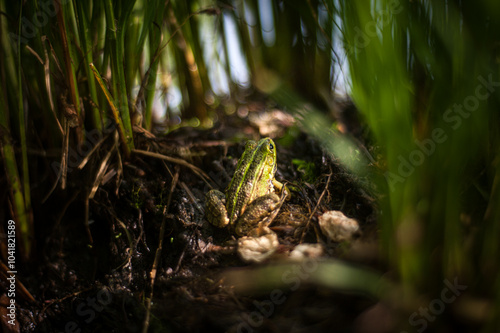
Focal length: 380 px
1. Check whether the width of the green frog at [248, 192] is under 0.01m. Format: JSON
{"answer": false}
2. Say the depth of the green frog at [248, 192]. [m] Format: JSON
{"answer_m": 0.249}
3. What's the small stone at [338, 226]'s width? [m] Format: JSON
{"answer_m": 0.015}
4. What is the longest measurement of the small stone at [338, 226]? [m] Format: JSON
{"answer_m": 0.022}
